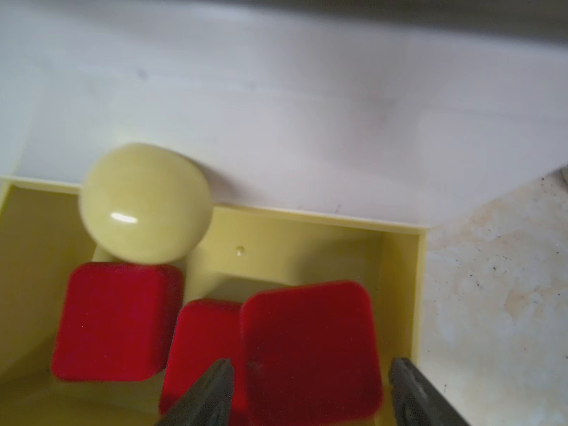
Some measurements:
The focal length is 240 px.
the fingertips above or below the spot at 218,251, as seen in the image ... below
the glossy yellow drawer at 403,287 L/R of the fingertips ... right
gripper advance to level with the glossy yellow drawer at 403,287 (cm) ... 3
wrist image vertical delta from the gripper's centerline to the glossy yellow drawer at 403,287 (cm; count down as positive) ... -1
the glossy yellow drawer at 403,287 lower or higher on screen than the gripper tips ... higher
